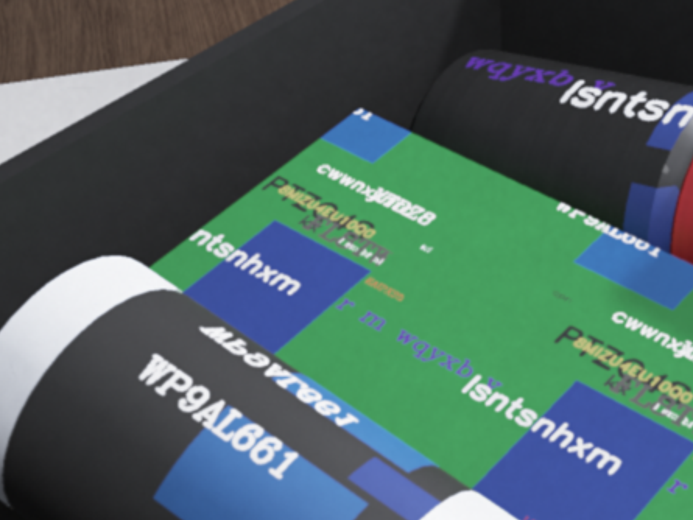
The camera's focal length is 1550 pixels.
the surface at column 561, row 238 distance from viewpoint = 47 centimeters.
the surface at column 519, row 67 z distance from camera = 54 centimeters.
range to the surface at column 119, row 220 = 50 centimeters.
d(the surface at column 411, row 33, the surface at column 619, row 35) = 8 centimeters.
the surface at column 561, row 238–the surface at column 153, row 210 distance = 13 centimeters.
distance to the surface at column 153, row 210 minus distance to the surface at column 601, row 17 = -8 centimeters.
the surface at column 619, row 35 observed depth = 59 centimeters.
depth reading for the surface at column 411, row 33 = 59 centimeters.
